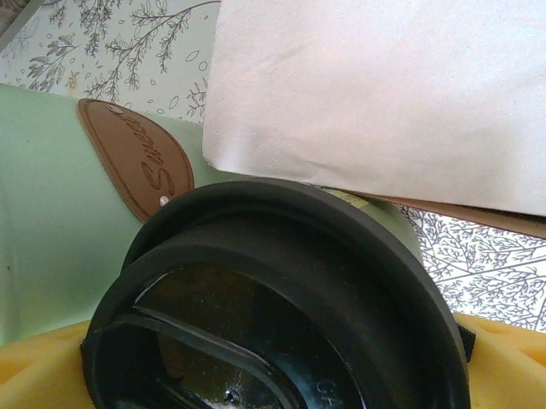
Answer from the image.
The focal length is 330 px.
Measured from the camera, the pale-green cup at (51, 213) is 8.5 cm away.
The distance between the lens and the takeout coffee at (281, 290) is 5.4 cm.
The picture puts the spot at (210, 240) at a depth of 6.1 cm.
Depth comparison of the spot at (180, 31) and the spot at (496, 132): the farther is the spot at (180, 31).
The pale-green cup at (51, 213) and the spot at (194, 62) sit about 15.9 cm from each other.
The spot at (316, 148) is at a depth of 13.0 cm.
The distance from the camera to the spot at (199, 96) is 21.4 cm.
